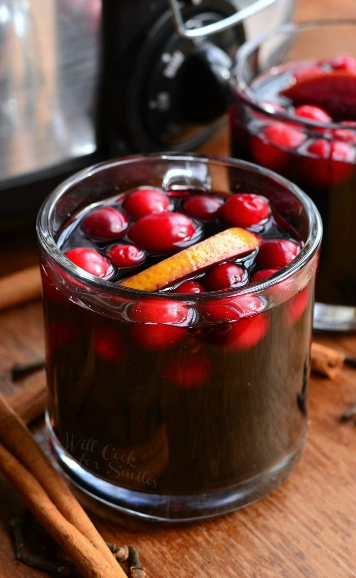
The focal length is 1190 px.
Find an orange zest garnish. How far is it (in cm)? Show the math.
Position in the image: (194, 259)
Edges: (122, 285), (254, 235)
Size in the image = √((254 - 122)² + (285 - 235)²) = 141 px
Physical size ≈ 4.0 cm
Depth = focal length × physical size / size in the image = 1190 × 4.0 / 141 = 33.8 cm
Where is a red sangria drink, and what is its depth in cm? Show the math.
Position in the image: (179, 330)
Edges: (176, 518), (182, 154)
Size in the image = √((182 - 176)² + (518 - 154)²) = 364 px
Physical size ≈ 10.4 cm
Depth = focal length × physical size / size in the image = 1190 × 10.4 / 364 = 34.0 cm
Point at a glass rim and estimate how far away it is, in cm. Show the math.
Position in the image: (186, 298)
Edges: (36, 228), (321, 233)
Size in the image = √((321 - 36)² + (233 - 228)²) = 285 px
Physical size ≈ 8.0 cm
Depth = focal length × physical size / size in the image = 1190 × 8.0 / 285 = 33.4 cm
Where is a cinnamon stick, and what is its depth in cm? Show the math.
Position in the image: (30, 399)
Edges: (21, 418), (43, 372)
Size in the image = √((43 - 21)² + (418 - 372)²) = 51 px
Physical size ≈ 1.6 cm
Depth = focal length × physical size / size in the image = 1190 × 1.6 / 51 = 37.3 cm
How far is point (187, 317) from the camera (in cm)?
31.4
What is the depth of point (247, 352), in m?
0.326
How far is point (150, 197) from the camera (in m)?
0.363
